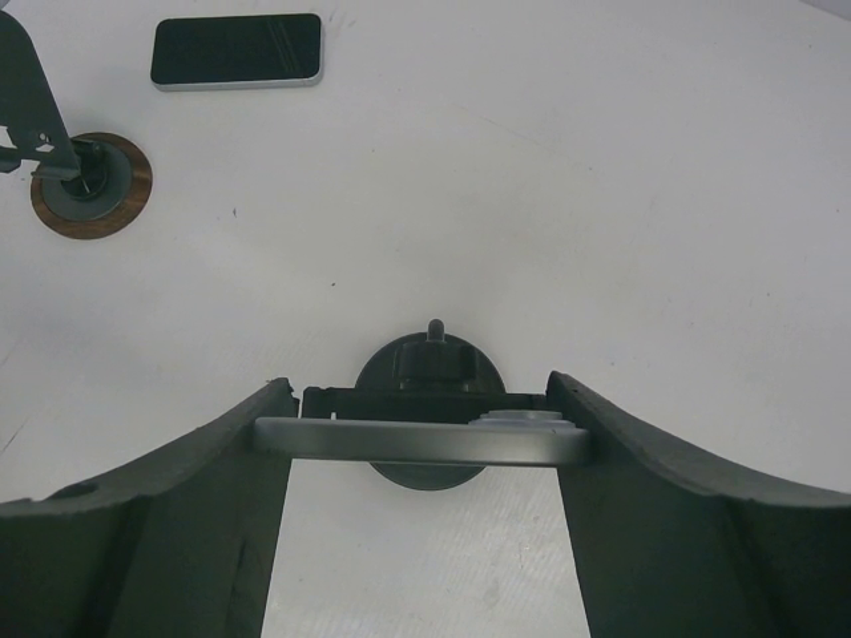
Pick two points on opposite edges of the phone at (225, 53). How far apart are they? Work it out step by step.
Real span ≈ 14.5 cm
Edges: (154, 56), (321, 49)
Span in the image = sqrt((321 - 154)^2 + (56 - 49)^2) = 167 px
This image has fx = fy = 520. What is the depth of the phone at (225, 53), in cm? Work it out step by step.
Depth = focal length * real span / span in the image = 520 * 14.5 / 167 = 45.1 cm
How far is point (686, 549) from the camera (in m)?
0.070
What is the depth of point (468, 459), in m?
0.106
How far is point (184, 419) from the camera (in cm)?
37.5
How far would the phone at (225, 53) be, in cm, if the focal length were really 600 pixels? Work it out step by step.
Depth = focal length * real span / span in the image = 600 * 14.5 / 167 = 52.1 cm
